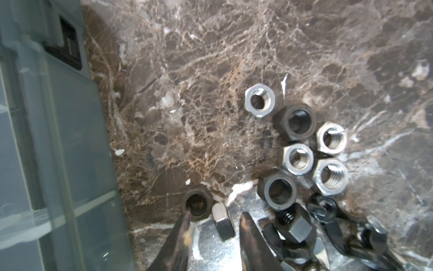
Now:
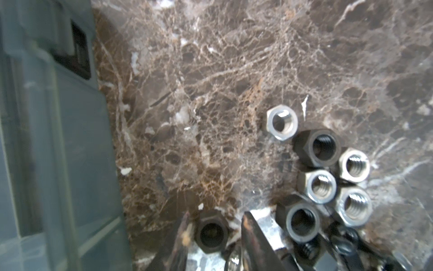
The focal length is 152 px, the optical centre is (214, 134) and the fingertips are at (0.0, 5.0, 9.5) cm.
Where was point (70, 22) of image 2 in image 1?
[59, 17]
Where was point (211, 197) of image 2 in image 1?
[196, 173]
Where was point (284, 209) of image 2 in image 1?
[263, 180]
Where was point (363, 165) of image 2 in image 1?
[341, 138]
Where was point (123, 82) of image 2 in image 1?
[113, 72]
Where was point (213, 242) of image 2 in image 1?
[199, 211]
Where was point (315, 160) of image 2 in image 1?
[291, 134]
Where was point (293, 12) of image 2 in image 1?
out of view
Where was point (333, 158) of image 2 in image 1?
[309, 131]
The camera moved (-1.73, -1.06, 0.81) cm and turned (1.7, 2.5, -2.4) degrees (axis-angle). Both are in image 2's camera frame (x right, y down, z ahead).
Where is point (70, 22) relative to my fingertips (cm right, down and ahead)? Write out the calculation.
Match in image 1: (59, 17)
Lens distortion: small
Without the rotation = (59, 17) rotated by (-1.7, -2.5, 2.4) degrees = (54, 12)
Shift in x = 54 − 70 = -16 px
Pixels from centre = 54 − 214 = -160 px
Depth = (focal length × move right − pixels from centre × move ahead) / shift = (152 × (-1.73) − (-160) × 0.81) / (-16) = (-262.96 − (-129.6)) / (-16) = -133.36 / (-16) = 8.3 cm
Right of the camera ≈ -7.9 cm
Down from the camera ≈ -5.7 cm
From the fingertips = (right, down, depth) − fingertips = (-7.9, -5.7, 8.3) − (0.0, 5.0, 9.5) = (-7.9, -10.7, -1.2) cm
If I closed now, would that point be between the fingertips? no
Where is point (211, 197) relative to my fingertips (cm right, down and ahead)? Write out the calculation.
Match in image 1: (196, 173)
Lens distortion: small
Without the rotation = (196, 173) rotated by (-1.7, -2.5, 2.4) degrees = (187, 177)
Shift in x = 187 − 211 = -24 px
Pixels from centre = 187 − 214 = -27 px
Depth = (focal length × move right − pixels from centre × move ahead) / shift = (152 × (-1.73) − (-27) × 0.81) / (-24) = (-262.96 − (-21.87)) / (-24) = -241.09 / (-24) = 10.0 cm
Right of the camera ≈ -0.2 cm
Down from the camera ≈ 3.9 cm
From the fingertips = (right, down, depth) − fingertips = (-0.2, 3.9, 10.0) − (0.0, 5.0, 9.5) = (-0.2, -1.1, 0.5) cm
If I closed now, would that point be between the fingertips? maybe
